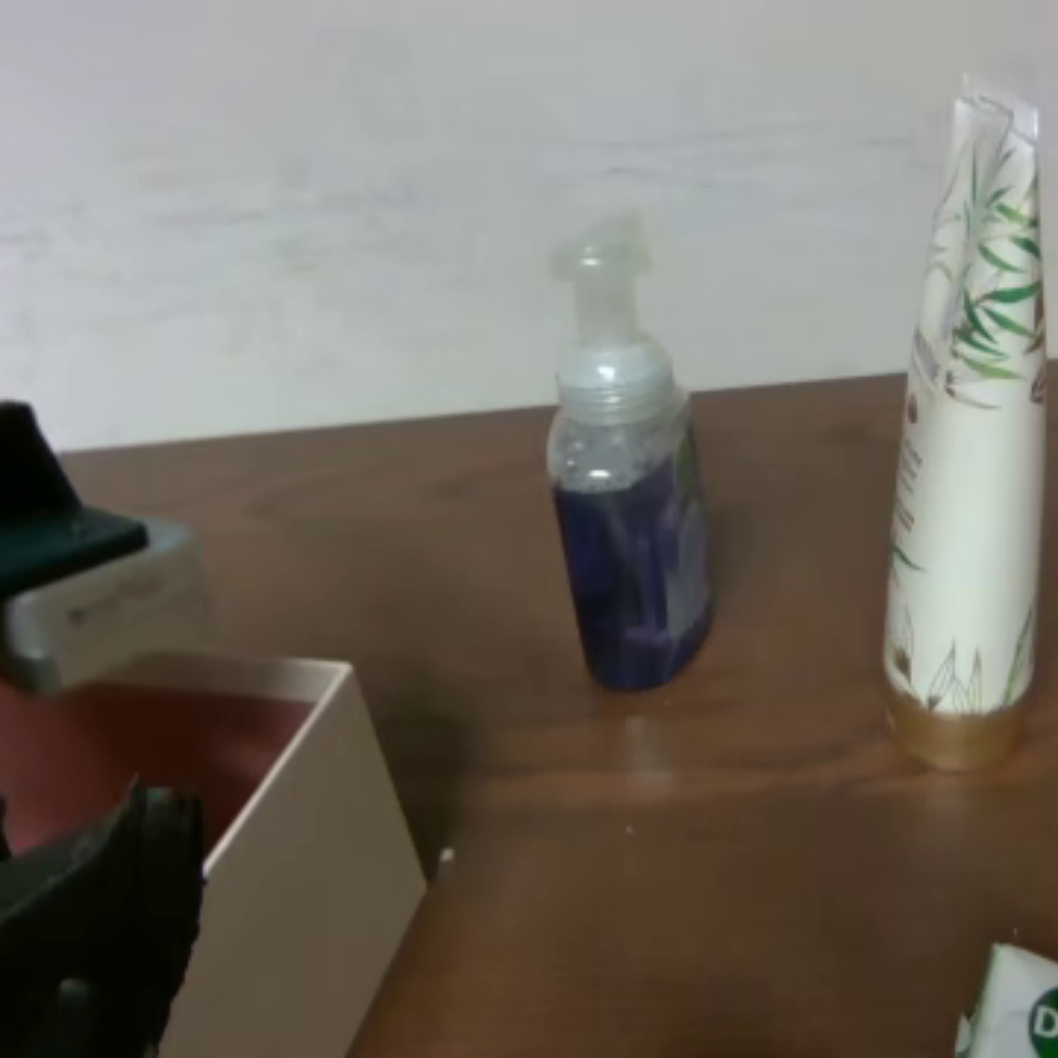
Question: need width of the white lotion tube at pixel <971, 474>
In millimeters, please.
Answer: Roughly 39 mm

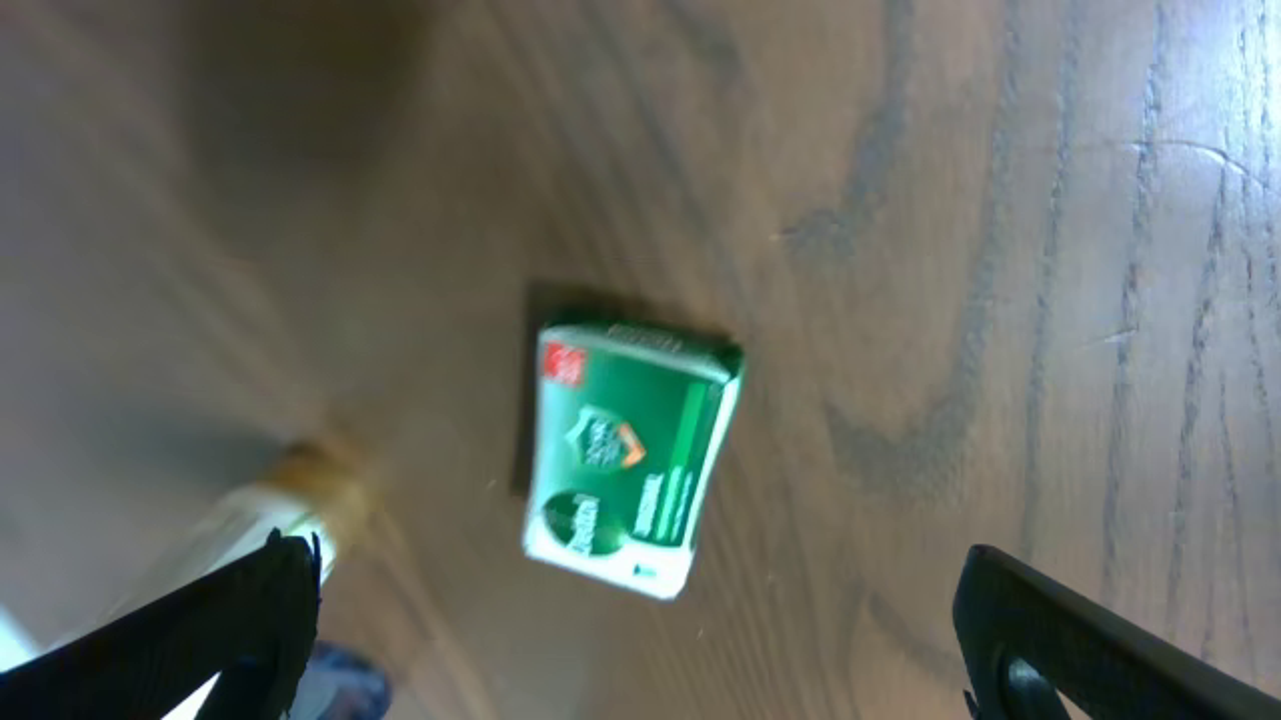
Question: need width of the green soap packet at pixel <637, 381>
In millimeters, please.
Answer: Roughly 51 mm

